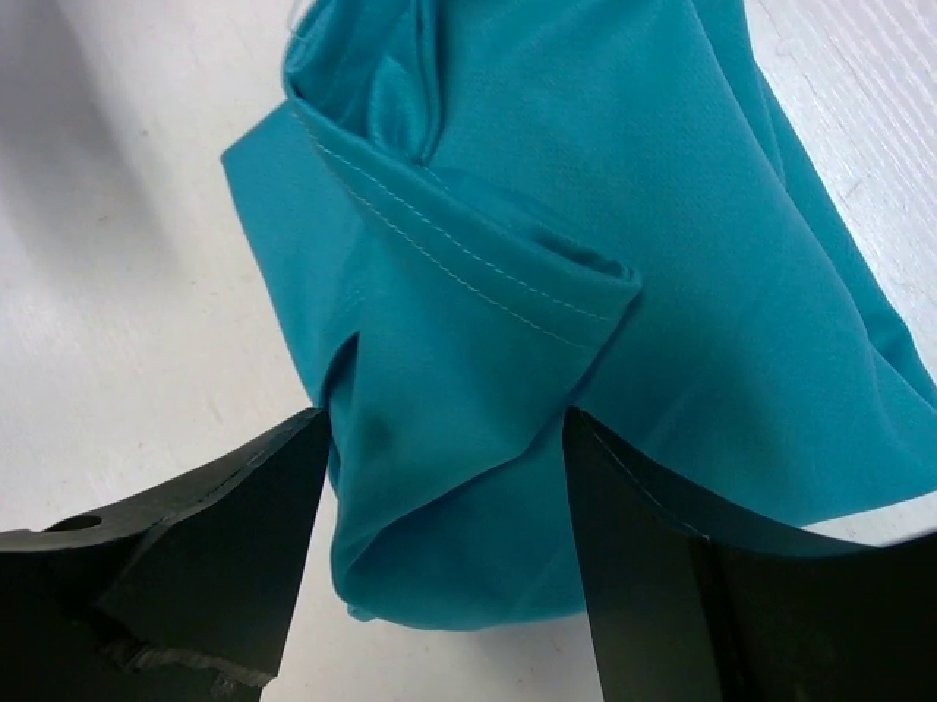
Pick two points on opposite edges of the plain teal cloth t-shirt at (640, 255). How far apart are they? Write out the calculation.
Real size ≈ 18.1 cm
Endpoints: (291, 347), (831, 205)
Apparent size = √((831 - 291)² + (347 - 205)²) = 558 px
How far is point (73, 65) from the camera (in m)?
0.255
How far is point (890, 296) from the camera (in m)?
0.167
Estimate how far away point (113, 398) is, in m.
0.268
